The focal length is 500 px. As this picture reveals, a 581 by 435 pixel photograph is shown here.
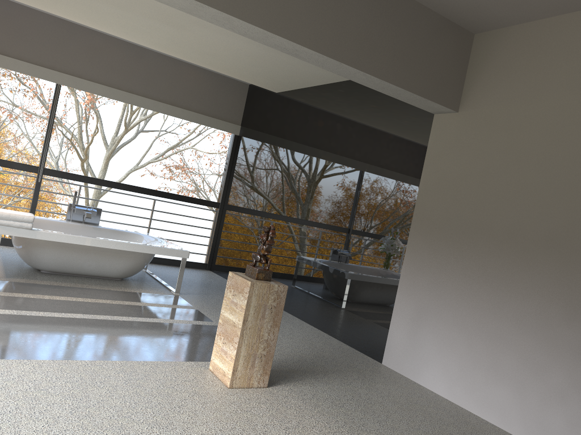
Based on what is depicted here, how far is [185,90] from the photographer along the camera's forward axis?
24.2 feet

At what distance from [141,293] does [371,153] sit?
9.31 ft

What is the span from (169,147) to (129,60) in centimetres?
1334

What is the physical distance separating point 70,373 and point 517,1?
3.87 meters

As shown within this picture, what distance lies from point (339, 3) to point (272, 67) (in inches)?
94.0

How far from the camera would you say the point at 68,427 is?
233 cm

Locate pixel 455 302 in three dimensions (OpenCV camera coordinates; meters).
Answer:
(1.31, 0.72, 4.01)

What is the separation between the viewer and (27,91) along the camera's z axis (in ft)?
58.8

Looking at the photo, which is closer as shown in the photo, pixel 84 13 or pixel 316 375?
pixel 316 375

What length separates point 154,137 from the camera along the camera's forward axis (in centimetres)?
902

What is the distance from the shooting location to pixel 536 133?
12.1 feet

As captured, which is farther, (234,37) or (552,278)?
(234,37)

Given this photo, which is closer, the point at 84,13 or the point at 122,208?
the point at 84,13

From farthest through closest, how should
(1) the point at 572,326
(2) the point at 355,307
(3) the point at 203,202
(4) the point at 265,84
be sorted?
(3) the point at 203,202 → (4) the point at 265,84 → (2) the point at 355,307 → (1) the point at 572,326

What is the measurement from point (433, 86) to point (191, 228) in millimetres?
6408

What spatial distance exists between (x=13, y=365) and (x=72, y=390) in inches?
17.6

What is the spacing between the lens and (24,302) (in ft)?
13.7

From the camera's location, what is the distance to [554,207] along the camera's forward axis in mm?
3474

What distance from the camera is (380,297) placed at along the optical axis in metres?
4.72

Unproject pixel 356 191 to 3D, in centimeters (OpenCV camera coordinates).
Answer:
(69, -22, 527)

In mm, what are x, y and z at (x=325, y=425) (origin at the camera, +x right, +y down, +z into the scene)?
(205, 1251, 2956)

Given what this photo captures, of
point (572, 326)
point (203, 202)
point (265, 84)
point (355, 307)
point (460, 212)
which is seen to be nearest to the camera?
point (572, 326)

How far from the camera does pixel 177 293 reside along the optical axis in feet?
18.7
